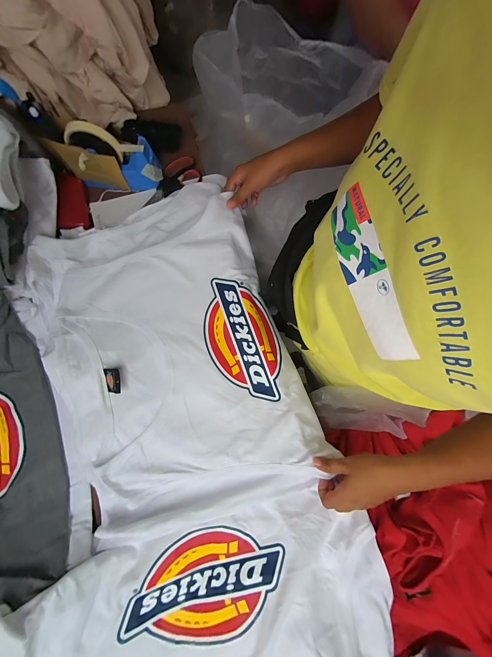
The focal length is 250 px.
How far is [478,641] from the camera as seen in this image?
37.8 cm

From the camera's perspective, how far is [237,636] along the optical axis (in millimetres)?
350

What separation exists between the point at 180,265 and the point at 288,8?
1712mm

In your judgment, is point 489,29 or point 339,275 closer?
point 489,29

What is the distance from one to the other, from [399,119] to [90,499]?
2.003 feet

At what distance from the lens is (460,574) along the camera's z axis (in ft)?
1.323

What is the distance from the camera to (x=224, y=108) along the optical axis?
599mm

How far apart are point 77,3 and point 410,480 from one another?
780mm

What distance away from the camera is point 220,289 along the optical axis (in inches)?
18.27

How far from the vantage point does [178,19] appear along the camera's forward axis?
1.138 metres

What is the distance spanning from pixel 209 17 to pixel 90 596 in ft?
7.045

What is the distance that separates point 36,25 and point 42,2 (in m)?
0.031

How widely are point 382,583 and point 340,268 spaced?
18.03 inches

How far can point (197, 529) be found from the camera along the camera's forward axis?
1.256 feet

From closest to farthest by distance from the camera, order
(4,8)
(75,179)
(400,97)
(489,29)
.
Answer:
1. (489,29)
2. (400,97)
3. (4,8)
4. (75,179)

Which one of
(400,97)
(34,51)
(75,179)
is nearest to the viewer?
(400,97)

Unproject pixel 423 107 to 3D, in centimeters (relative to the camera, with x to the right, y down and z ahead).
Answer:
(11.9, -14.9, 16.8)

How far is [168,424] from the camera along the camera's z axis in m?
0.412

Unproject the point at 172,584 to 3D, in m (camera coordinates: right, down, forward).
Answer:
(-0.108, 0.378, 0.369)

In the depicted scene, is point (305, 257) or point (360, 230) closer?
point (360, 230)

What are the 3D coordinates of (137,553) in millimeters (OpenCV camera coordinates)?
(-160, 333, 370)

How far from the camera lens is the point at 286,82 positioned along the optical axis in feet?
2.216

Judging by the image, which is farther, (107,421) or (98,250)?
(98,250)
